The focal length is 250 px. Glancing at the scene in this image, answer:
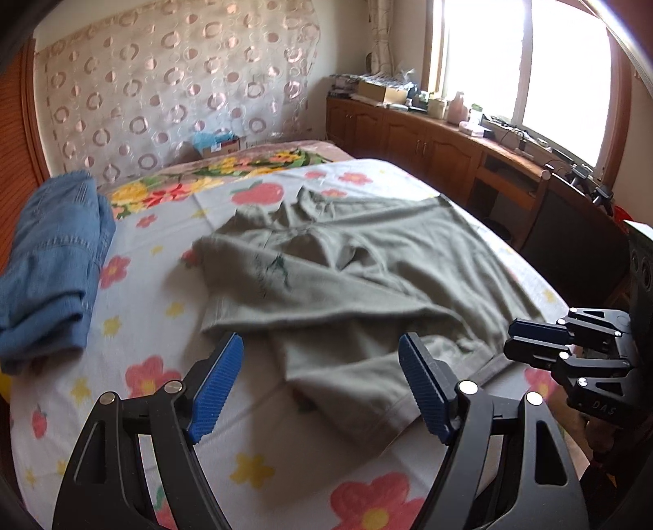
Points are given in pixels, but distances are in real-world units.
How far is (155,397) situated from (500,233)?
1.660 metres

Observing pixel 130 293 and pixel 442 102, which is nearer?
pixel 130 293

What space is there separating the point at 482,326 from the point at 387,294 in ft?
0.299

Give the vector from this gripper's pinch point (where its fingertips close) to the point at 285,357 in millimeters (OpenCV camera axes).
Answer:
(-23, 22, 35)

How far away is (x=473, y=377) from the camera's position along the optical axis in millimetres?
153

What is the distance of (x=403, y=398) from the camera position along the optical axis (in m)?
0.118

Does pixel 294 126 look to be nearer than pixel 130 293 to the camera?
No

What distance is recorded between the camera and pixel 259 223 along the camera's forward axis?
27.0 centimetres

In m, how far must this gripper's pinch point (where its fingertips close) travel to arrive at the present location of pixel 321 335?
0.050

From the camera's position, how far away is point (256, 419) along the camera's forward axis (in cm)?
13.6

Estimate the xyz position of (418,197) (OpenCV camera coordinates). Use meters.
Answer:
(0.149, -0.117, 0.350)

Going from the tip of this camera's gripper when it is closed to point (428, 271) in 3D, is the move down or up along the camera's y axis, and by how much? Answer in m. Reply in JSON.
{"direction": "up", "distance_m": 0.038}

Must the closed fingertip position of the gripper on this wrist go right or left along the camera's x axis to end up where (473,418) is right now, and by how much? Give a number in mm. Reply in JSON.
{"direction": "right", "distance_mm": 47}

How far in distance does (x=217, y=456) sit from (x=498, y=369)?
0.213 metres

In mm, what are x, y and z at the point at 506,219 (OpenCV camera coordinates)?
(1151, -337, 1221)

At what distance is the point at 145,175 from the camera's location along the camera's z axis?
59.04 inches

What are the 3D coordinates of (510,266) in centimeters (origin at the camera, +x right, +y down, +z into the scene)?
(23.6, -1.1, 24.9)

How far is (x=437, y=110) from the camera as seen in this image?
127.8 cm

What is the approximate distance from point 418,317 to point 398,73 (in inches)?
82.85

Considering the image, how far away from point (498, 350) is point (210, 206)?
36.5 centimetres

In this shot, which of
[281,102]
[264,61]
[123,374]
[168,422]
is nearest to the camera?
[168,422]

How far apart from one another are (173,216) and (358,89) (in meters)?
1.877

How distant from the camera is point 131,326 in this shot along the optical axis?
0.576 ft

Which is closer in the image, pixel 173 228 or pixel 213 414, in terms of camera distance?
pixel 213 414

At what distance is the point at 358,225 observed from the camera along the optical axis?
0.932 ft

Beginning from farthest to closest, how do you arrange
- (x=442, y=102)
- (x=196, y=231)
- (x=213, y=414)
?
(x=442, y=102) → (x=196, y=231) → (x=213, y=414)

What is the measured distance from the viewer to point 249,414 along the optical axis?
0.137 m
